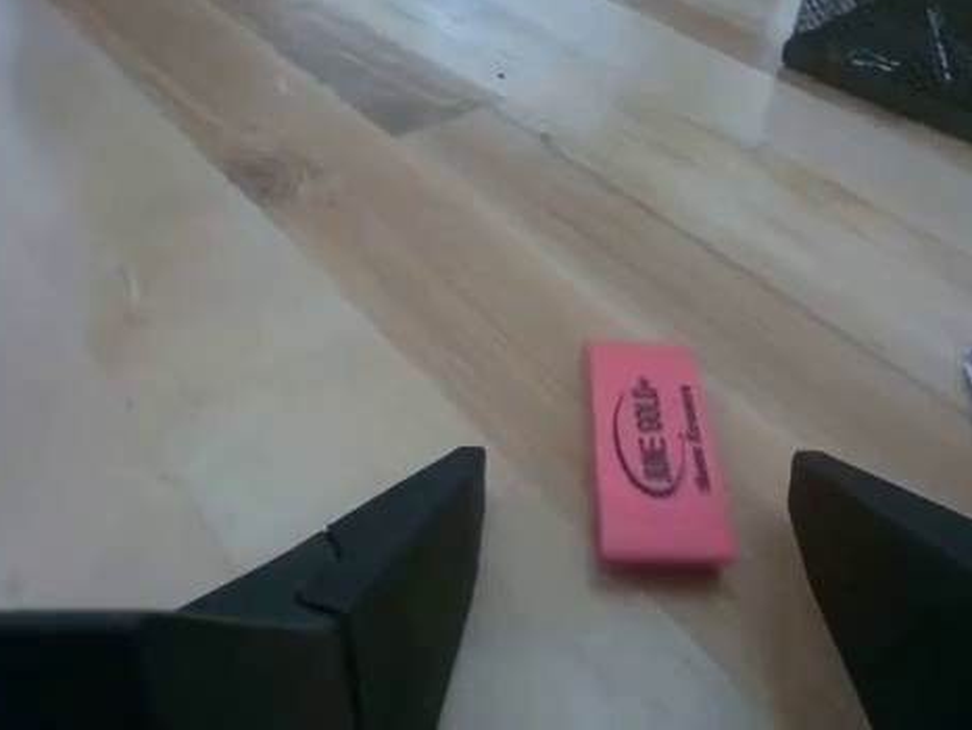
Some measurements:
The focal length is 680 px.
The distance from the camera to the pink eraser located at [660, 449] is 96 mm.
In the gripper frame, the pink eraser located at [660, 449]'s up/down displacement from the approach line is 10 mm up.
